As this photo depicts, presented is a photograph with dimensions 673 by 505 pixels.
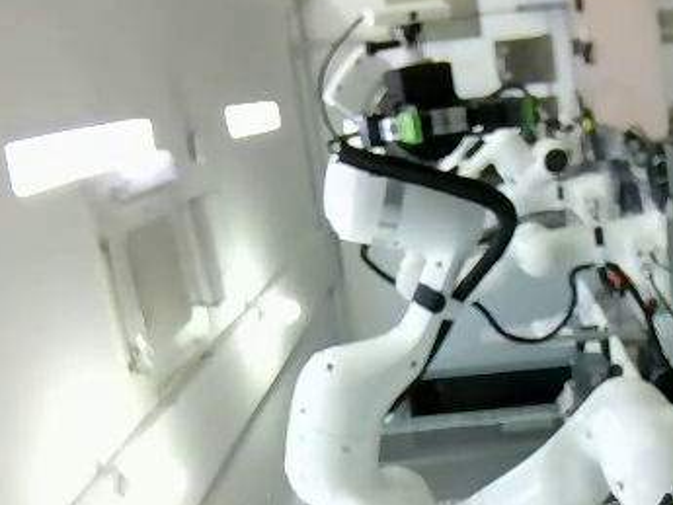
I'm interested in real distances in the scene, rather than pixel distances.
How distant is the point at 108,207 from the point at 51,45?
67.1 cm

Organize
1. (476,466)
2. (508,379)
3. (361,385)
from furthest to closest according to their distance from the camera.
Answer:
(508,379)
(476,466)
(361,385)

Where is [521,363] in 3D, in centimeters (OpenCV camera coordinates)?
(144.7, 86.1, 541.9)

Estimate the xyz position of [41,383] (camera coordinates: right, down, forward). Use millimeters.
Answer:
(-951, 392, 2133)

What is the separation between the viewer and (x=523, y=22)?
18.137ft

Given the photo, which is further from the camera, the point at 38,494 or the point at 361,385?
the point at 38,494

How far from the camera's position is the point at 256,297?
406.6 centimetres

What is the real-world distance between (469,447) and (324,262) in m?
1.78

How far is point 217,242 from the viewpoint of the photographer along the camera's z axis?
12.000 ft

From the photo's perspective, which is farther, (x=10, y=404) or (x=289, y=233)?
(x=289, y=233)

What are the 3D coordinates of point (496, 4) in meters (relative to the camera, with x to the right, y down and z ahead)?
(1.259, -2.062, 5.550)

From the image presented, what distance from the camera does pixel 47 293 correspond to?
7.402ft

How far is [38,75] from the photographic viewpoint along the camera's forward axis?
2.33m

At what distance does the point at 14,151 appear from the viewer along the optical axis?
85.26 inches

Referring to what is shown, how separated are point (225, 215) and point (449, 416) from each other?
2684 mm

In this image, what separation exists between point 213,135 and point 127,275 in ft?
4.15

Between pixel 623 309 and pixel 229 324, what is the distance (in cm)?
210.1

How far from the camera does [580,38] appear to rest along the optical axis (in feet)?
7.57

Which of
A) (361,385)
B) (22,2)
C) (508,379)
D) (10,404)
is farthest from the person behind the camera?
(508,379)

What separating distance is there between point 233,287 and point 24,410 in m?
1.82

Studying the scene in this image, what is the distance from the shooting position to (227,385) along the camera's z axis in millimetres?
3436

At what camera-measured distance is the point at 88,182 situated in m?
2.59

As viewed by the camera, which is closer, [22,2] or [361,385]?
[361,385]
